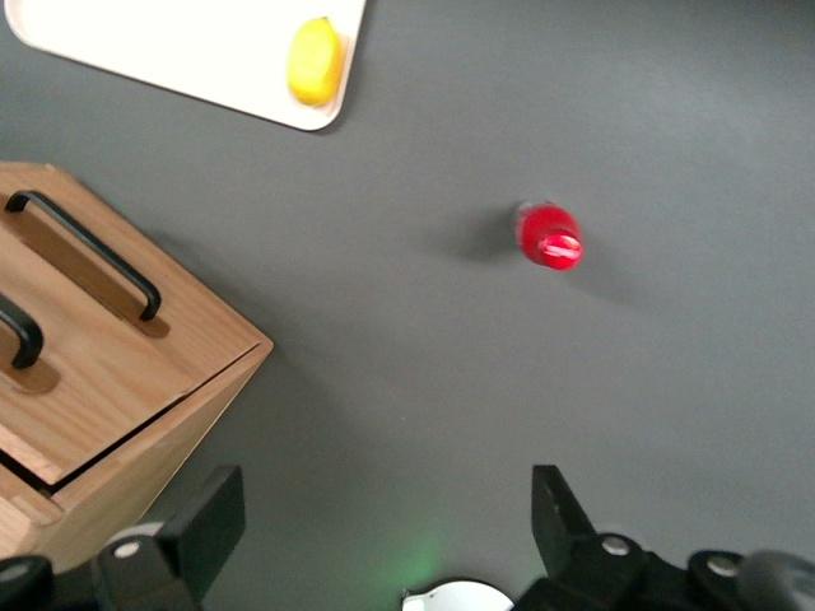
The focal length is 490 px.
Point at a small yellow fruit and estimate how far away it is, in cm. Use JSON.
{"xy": [315, 51], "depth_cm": 46.6}
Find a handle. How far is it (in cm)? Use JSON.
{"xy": [21, 197], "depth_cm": 45.9}
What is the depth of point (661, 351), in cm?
55.4
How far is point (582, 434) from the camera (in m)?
0.59
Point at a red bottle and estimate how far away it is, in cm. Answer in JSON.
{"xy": [548, 232], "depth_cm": 36.6}
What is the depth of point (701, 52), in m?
0.47
